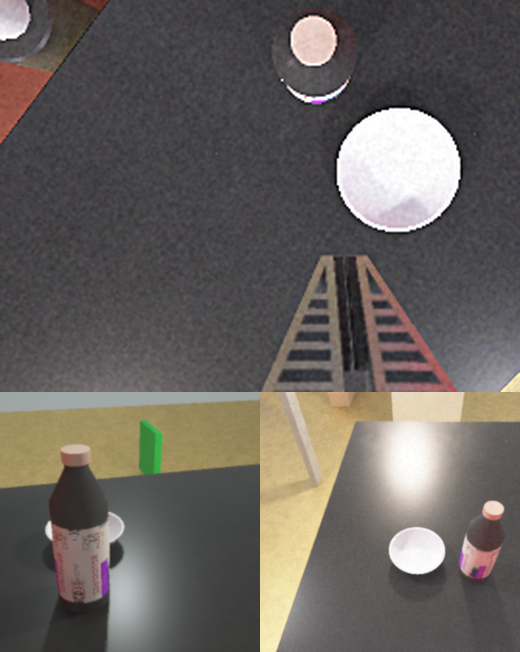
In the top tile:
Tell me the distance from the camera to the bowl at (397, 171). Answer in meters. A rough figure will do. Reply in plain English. From the viewpoint of this photo, the bowl at (397, 171) is 0.56 metres away.
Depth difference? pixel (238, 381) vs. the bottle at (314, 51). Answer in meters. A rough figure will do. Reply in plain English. Pixel (238, 381) sits deeper in the scene than the bottle at (314, 51), by 0.23 metres.
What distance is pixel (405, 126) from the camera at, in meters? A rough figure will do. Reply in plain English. Looking through the camera, pixel (405, 126) is about 0.55 metres away.
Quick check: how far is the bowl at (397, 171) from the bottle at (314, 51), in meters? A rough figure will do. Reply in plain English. Straight-line distance, the bowl at (397, 171) to the bottle at (314, 51): 0.22 metres.
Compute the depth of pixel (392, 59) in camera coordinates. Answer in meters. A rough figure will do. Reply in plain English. Relative to the camera, pixel (392, 59) sits at a depth of 0.56 metres.
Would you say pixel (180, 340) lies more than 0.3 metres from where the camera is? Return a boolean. true
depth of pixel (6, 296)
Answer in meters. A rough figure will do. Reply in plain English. Along the camera's viewing axis, pixel (6, 296) is 0.63 metres out.
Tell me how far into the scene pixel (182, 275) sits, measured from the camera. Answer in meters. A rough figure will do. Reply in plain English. The estimated depth of pixel (182, 275) from the camera is 0.60 metres.
